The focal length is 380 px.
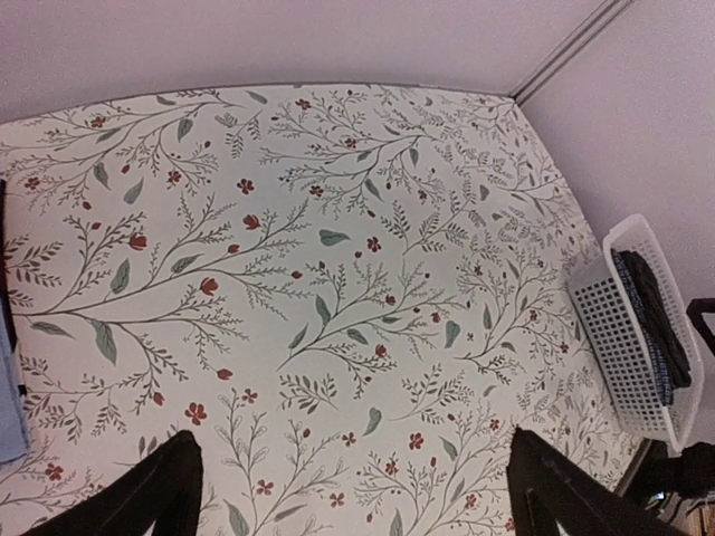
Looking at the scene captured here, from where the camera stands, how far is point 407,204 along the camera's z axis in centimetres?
43.6

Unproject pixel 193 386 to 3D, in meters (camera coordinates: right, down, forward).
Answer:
(-0.124, 0.096, 0.267)

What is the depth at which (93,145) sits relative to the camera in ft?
0.979

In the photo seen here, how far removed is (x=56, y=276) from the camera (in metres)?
0.246

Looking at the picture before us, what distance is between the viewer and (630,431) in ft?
1.459

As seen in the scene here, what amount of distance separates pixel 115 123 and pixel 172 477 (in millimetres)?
366

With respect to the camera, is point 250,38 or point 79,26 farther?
point 250,38

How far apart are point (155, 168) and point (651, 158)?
2.559 ft

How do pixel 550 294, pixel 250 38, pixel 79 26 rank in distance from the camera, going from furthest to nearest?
pixel 550 294
pixel 250 38
pixel 79 26

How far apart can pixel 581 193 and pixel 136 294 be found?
2.475 feet

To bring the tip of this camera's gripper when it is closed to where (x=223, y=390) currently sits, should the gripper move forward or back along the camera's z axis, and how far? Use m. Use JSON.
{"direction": "forward", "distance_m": 0.183}

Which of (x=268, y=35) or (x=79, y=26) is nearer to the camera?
(x=79, y=26)

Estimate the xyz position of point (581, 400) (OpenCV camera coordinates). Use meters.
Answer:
(0.320, 0.193, 0.447)

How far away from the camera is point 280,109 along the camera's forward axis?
41.1cm

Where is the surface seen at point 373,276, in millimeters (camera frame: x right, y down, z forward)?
(20, 13, 377)

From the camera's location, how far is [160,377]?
10.16 inches

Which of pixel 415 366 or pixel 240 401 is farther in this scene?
pixel 415 366

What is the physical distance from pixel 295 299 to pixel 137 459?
19.0 centimetres

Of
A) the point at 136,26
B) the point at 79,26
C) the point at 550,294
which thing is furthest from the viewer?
the point at 550,294

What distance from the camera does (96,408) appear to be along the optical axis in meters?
0.227

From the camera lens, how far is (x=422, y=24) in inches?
17.17

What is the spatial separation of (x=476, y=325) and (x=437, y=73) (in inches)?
16.13

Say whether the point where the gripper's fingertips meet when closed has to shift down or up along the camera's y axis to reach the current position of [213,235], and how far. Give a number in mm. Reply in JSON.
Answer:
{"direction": "up", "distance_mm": 76}

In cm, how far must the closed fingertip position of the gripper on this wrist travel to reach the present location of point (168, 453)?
4.9

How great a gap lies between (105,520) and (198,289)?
0.264 m

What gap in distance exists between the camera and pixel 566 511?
2.39 inches

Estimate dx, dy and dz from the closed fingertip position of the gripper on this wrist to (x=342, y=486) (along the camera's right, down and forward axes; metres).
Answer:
(-0.010, 0.136, 0.189)
